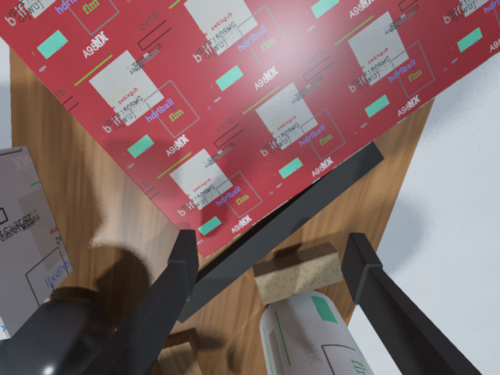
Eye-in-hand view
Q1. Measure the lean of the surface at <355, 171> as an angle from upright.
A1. 90 degrees.

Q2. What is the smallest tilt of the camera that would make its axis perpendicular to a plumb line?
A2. 72 degrees.

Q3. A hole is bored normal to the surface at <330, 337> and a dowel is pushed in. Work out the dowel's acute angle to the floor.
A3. 0 degrees.

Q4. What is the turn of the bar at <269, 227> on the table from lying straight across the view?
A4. 41 degrees.

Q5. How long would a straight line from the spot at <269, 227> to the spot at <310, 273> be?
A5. 4.8 cm.

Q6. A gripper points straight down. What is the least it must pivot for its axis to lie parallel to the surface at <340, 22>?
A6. 90 degrees.

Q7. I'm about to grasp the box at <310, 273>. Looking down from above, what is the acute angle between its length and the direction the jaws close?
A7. 16 degrees.

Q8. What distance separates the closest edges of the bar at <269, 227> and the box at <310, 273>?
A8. 0.7 cm.

